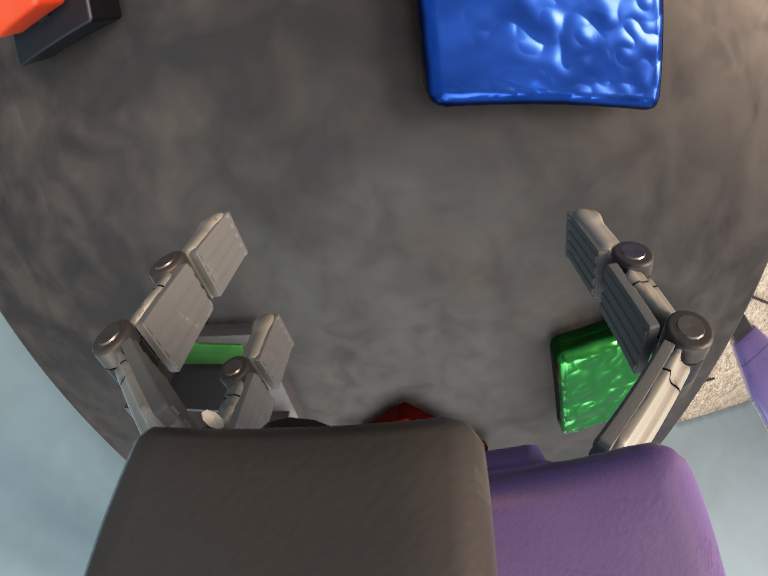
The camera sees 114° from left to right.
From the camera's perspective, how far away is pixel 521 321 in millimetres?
240

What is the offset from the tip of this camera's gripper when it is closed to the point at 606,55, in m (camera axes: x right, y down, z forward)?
(0.080, -0.082, -0.035)

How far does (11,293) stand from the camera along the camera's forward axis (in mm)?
239

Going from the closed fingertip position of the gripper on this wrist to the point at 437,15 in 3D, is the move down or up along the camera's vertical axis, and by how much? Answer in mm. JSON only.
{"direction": "up", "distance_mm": 88}

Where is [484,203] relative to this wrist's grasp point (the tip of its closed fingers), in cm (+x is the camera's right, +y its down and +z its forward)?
(4.2, -3.1, 3.8)

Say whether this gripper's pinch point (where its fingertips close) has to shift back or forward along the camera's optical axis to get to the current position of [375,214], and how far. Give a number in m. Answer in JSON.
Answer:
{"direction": "forward", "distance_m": 0.044}

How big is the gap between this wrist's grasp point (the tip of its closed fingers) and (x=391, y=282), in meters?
0.07

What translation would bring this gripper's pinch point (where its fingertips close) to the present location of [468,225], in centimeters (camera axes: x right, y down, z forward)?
(3.5, -2.1, 4.6)

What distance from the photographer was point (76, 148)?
168mm

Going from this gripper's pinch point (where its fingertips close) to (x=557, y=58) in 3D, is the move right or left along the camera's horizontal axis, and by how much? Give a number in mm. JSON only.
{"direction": "right", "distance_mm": 58}

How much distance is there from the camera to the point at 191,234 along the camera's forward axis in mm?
205

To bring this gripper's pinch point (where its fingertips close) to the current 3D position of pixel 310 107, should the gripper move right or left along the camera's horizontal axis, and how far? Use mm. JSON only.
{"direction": "left", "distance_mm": 44}

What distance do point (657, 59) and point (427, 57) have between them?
10.2cm

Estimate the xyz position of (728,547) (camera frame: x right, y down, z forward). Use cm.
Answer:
(167.4, 126.1, 102.6)

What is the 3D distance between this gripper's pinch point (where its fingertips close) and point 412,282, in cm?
7.1

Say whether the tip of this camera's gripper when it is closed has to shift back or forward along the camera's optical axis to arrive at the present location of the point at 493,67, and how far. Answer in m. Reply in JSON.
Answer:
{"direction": "back", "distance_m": 0.026}

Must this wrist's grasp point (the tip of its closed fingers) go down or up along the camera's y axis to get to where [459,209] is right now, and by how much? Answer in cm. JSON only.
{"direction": "up", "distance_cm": 2.8}

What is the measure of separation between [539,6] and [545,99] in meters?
0.04

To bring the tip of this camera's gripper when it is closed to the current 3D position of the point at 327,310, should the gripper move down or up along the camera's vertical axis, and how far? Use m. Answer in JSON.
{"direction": "down", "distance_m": 0.026}

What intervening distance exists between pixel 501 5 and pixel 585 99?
5.2cm
